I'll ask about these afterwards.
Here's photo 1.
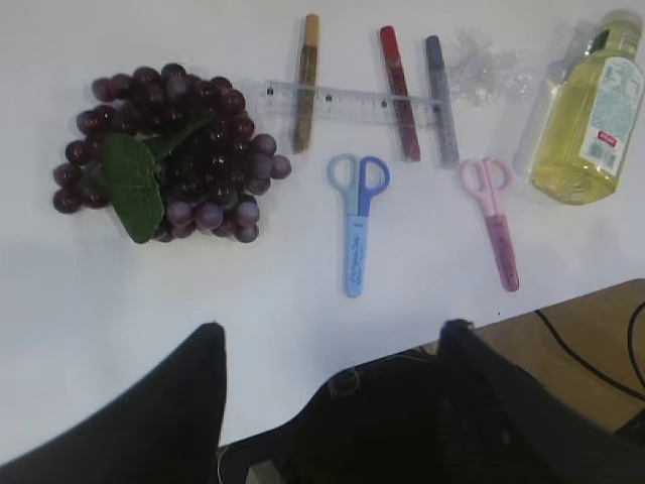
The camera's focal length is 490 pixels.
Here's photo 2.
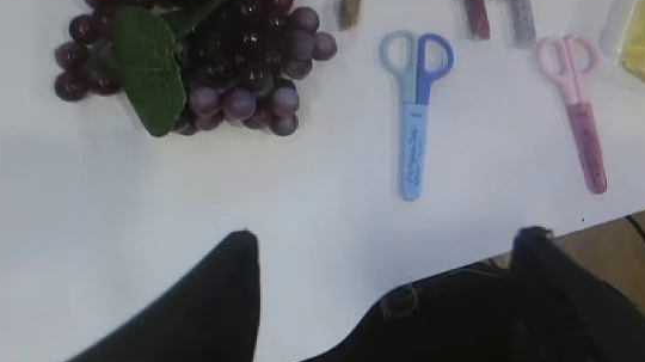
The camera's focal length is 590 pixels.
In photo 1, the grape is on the left.
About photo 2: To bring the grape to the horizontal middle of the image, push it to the right.
